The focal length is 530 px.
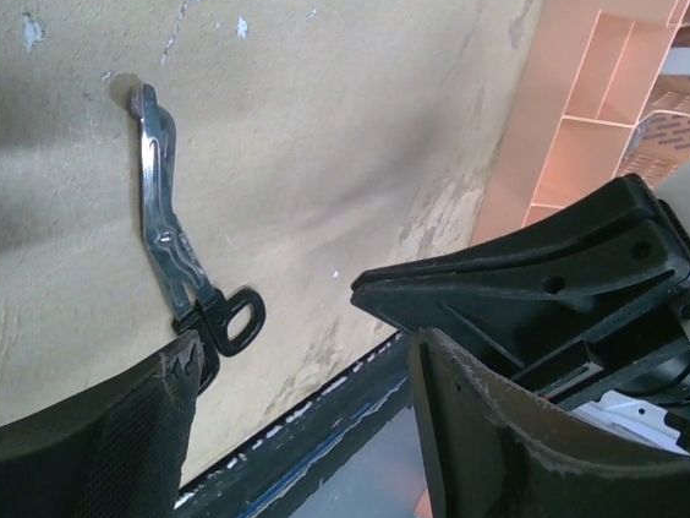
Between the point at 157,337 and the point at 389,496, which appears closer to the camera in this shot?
the point at 157,337

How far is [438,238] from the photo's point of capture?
43.8 centimetres

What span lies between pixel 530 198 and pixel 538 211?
0.046m

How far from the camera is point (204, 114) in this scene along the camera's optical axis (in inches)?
7.30

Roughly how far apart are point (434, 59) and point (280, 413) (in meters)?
0.237

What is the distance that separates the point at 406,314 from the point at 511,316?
4.4cm

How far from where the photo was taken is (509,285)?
207 millimetres

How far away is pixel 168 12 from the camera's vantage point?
6.19 inches

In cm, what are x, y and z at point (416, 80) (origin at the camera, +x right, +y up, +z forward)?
(4.0, 10.1, 29.5)

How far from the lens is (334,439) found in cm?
41.8

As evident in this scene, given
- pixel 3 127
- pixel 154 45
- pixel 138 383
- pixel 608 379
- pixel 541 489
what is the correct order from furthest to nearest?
pixel 608 379 → pixel 154 45 → pixel 3 127 → pixel 138 383 → pixel 541 489

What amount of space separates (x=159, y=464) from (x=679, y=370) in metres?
0.217

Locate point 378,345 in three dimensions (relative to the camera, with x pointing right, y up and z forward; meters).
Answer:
(0.027, -0.070, 0.430)

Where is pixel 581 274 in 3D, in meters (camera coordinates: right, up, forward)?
(0.090, -0.006, 0.199)

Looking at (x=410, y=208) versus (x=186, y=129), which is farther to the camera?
(x=410, y=208)

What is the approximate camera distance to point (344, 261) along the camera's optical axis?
31.9cm

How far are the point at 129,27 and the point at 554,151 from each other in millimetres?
431

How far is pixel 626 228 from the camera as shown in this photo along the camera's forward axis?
20.9 cm

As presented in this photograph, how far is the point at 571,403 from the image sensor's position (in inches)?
8.81

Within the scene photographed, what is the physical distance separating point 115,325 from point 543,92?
375 millimetres

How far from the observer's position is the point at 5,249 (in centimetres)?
14.8

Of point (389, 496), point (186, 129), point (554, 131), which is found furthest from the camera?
point (389, 496)
